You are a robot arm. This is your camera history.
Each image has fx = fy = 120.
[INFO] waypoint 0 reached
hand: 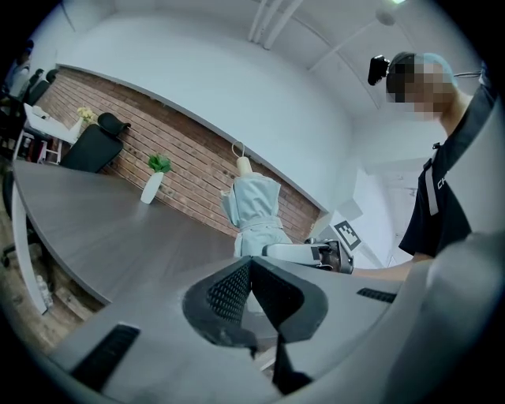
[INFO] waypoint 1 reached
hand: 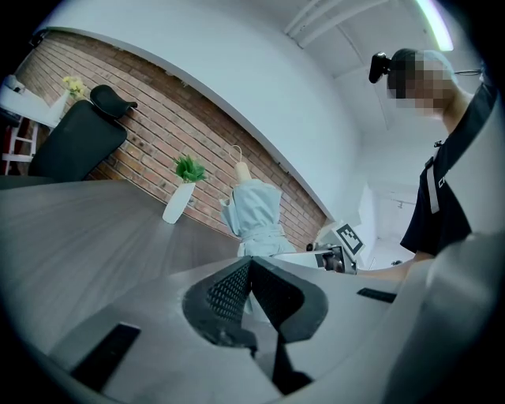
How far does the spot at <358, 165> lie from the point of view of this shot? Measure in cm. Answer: The spot at <358, 165> lies at roughly 138.3 centimeters from the camera.
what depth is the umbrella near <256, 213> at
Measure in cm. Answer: Measured from the camera, the umbrella near <256, 213> is 17.8 centimeters away.
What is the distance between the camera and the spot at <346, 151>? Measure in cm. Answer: From where the picture was taken, the spot at <346, 151> is about 125.3 centimeters away.
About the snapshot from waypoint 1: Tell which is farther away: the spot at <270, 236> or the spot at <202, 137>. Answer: Of the spot at <270, 236> and the spot at <202, 137>, the one farther from the camera is the spot at <202, 137>.
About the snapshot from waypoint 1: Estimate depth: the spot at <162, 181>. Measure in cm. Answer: The spot at <162, 181> sits 60.5 centimeters from the camera.
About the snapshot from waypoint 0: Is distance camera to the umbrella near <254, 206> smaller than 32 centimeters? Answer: yes
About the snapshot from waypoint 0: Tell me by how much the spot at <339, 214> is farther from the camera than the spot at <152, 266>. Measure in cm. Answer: The depth of the spot at <339, 214> exceeds that of the spot at <152, 266> by 96.0 centimeters.
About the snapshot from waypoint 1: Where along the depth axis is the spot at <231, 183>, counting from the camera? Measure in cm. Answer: The distance from the camera to the spot at <231, 183> is 80.2 centimeters.
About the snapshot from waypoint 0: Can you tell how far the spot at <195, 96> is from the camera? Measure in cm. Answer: The z-distance from the camera to the spot at <195, 96> is 70.0 centimeters.
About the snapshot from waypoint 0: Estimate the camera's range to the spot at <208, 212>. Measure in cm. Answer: Seen from the camera, the spot at <208, 212> lies at a depth of 92.6 centimeters.
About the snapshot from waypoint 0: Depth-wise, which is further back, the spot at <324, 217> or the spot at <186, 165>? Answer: Seen from the camera, of the spot at <324, 217> and the spot at <186, 165> the further one is the spot at <324, 217>.
